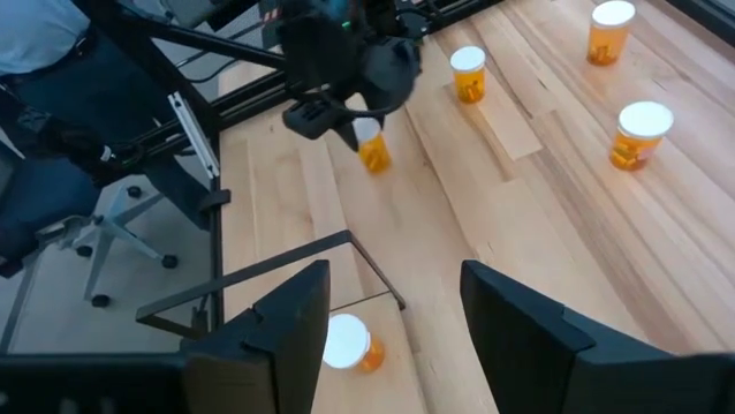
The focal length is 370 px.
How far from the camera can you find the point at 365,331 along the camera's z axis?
316mm

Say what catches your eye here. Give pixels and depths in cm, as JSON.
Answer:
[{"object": "chair", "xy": [54, 198], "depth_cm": 135.8}]

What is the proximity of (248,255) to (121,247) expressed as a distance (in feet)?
5.516

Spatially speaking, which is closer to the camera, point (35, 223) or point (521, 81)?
point (521, 81)

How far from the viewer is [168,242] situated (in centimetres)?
174.7

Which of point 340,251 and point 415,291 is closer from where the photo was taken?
point 415,291

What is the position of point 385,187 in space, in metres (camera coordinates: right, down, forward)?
(0.025, -0.027, 0.520)

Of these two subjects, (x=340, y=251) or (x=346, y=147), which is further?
(x=346, y=147)

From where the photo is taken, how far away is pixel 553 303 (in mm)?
76

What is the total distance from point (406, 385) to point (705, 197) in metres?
0.363

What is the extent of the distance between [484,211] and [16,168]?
1987mm

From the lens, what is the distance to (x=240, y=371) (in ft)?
0.154

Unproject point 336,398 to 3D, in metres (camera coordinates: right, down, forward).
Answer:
(-0.029, 0.185, 0.358)

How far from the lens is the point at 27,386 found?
0.113 feet

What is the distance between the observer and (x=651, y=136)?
0.370 meters

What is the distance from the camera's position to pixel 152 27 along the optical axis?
533mm

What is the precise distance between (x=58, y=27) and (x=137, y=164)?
511 millimetres

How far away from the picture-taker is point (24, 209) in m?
1.384
